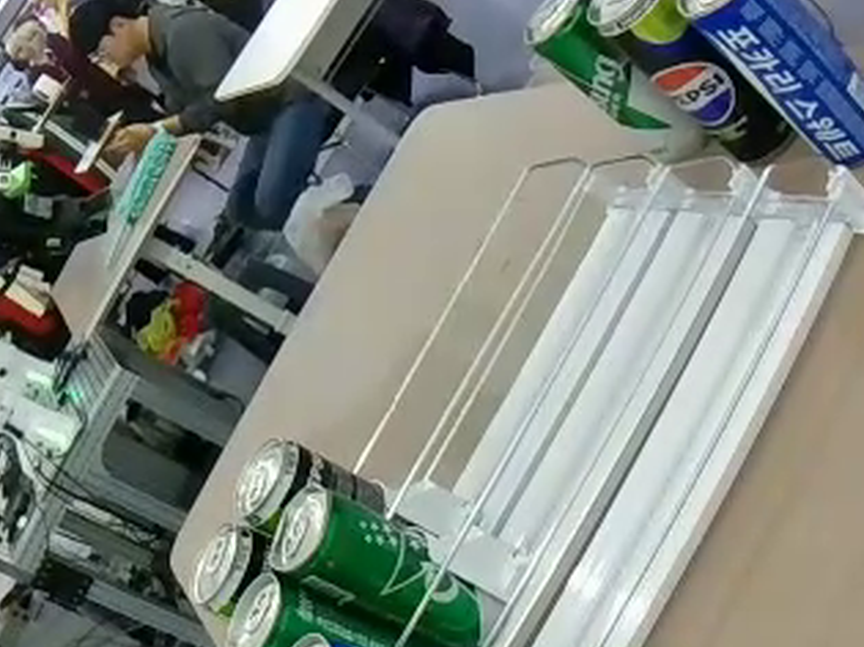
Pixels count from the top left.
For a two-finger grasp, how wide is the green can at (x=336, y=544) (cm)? 4.8 centimeters
